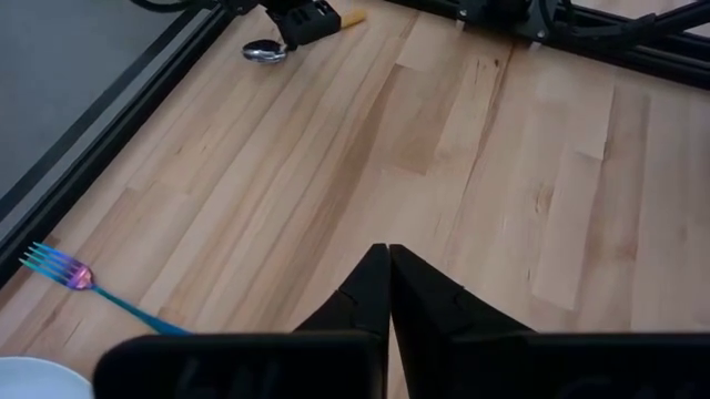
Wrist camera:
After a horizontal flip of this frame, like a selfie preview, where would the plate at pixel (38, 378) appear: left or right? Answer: right
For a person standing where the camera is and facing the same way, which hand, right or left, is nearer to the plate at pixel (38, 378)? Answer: left
